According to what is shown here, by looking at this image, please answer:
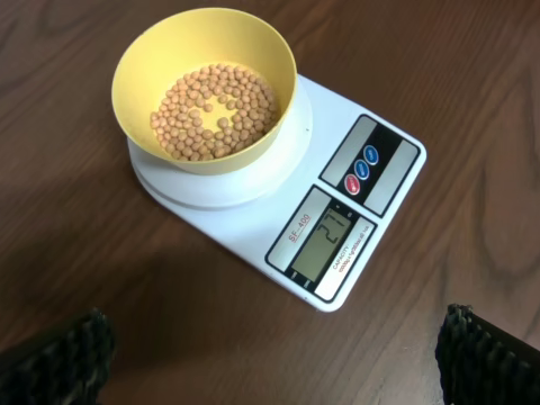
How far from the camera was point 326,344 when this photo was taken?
249 mm

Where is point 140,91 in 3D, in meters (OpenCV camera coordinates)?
(-0.091, -0.078, 0.257)

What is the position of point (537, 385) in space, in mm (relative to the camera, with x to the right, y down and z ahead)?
(49, 34, 65)

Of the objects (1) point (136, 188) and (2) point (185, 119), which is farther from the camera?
(1) point (136, 188)

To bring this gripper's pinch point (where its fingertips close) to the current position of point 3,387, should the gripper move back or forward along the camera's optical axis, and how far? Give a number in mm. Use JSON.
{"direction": "back", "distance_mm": 30}

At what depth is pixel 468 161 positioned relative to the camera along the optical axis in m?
0.292

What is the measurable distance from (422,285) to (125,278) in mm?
218

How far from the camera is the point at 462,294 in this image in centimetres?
25.6

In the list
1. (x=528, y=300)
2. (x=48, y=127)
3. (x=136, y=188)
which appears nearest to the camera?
(x=528, y=300)

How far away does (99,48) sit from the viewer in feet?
1.172

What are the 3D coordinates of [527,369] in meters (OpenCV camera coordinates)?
(0.049, 0.032, 0.068)

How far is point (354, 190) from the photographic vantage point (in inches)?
10.59

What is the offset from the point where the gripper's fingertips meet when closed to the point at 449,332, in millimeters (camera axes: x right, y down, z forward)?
(47, 1, 1)

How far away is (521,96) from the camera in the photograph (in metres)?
0.311

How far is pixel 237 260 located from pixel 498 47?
30.6 cm

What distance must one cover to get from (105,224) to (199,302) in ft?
0.328

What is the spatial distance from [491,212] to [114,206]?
296mm

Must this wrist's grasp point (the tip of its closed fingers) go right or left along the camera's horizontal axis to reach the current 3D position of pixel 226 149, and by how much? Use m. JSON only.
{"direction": "left", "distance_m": 0.031}

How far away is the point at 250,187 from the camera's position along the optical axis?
25.6cm

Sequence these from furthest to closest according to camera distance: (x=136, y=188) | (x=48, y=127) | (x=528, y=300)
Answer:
(x=48, y=127) → (x=136, y=188) → (x=528, y=300)

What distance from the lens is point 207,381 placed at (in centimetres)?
24.6

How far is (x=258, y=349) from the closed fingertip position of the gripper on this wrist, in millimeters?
170

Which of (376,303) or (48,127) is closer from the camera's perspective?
(376,303)

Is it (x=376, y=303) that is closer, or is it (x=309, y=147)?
(x=376, y=303)

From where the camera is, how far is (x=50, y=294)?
0.899 ft

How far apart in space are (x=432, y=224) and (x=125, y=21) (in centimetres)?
34.7
